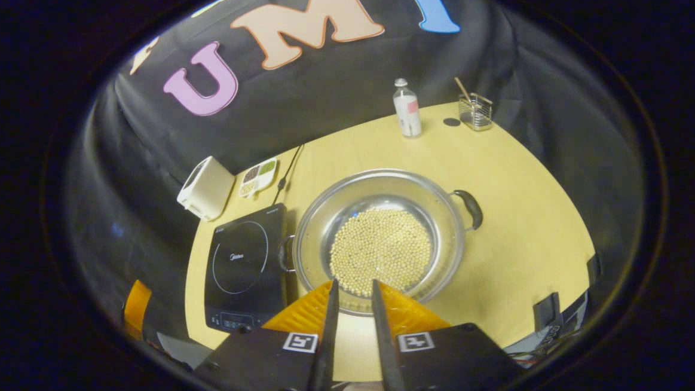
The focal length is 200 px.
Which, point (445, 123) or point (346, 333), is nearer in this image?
point (346, 333)

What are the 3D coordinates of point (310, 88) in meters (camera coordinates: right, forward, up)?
(-0.115, 0.494, 0.369)

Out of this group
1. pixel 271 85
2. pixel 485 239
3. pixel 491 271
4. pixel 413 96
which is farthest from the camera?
pixel 271 85

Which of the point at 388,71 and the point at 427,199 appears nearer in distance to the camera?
the point at 427,199

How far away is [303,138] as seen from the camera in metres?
0.66

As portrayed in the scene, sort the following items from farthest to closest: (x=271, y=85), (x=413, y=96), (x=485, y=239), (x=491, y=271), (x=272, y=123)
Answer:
(x=272, y=123)
(x=271, y=85)
(x=413, y=96)
(x=485, y=239)
(x=491, y=271)

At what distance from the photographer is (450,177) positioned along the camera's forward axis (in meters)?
0.38

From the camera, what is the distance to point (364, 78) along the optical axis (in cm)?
48.0

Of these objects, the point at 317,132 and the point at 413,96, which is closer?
the point at 413,96

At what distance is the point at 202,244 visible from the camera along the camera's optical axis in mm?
543

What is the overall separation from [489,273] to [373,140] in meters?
0.49

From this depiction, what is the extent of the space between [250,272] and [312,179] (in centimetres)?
32.7

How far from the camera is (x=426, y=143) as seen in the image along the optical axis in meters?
0.47

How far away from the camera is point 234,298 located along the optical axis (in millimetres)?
296

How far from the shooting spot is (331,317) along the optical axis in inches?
3.48

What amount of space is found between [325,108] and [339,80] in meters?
0.12

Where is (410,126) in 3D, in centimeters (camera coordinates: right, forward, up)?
(16.5, 46.4, 21.1)

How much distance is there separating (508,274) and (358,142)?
21.60 inches

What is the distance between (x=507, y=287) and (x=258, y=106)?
804 millimetres

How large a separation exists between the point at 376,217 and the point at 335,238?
9.7 cm

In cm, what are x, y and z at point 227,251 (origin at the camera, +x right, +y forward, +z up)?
(-30.1, 39.1, -15.2)

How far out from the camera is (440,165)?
0.41 meters

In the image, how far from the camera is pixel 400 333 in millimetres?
69
